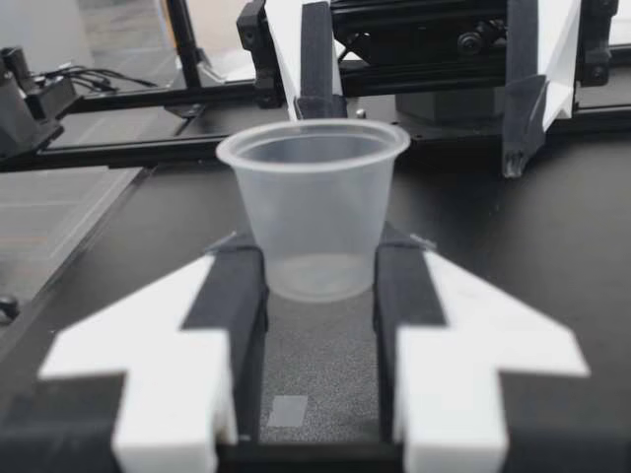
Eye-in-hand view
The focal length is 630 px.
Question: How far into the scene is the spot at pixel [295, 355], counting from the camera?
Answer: 36.8 cm

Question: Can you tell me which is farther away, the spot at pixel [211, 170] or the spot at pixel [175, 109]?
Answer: The spot at pixel [175, 109]

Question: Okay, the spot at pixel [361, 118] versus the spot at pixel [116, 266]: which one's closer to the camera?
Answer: The spot at pixel [116, 266]

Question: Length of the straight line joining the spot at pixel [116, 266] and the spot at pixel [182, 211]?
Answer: 8.8 cm

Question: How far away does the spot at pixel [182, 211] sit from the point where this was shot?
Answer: 54.9 cm

